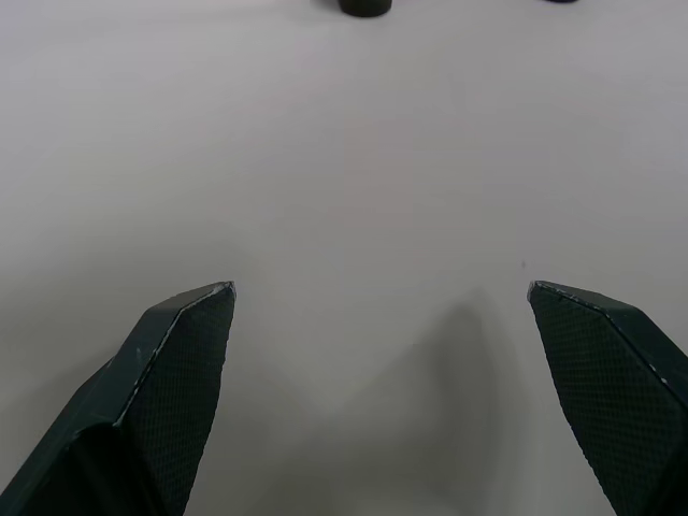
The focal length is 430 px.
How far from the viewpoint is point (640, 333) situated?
0.223ft

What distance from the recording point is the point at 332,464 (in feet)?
0.312

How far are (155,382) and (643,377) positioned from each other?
72mm

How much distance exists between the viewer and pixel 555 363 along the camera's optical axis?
0.089 m

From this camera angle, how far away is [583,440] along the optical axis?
0.259 feet

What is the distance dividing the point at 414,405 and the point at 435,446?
1.0 centimetres

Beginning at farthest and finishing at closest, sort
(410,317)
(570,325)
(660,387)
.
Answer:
1. (410,317)
2. (570,325)
3. (660,387)

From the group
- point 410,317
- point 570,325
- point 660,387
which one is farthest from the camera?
point 410,317

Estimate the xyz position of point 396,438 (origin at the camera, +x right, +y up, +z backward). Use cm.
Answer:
(1.2, -4.2, -10.0)

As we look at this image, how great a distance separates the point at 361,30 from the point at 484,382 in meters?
0.157

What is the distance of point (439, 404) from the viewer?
0.104 m

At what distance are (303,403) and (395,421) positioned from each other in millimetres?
22

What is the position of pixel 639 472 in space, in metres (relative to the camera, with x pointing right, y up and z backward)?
(0.045, -0.032, -0.063)

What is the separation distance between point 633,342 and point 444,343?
0.051 meters

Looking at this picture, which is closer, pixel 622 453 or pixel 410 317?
pixel 622 453

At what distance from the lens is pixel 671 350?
6.5cm

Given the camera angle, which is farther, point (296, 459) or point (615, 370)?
point (296, 459)

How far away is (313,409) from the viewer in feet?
0.333

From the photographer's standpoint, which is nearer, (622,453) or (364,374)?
(622,453)

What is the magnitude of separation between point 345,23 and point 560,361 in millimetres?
169

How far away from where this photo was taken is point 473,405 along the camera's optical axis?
0.339 feet

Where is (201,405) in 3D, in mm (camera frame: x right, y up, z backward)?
(-26, -27, -77)

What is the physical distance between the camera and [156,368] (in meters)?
0.062
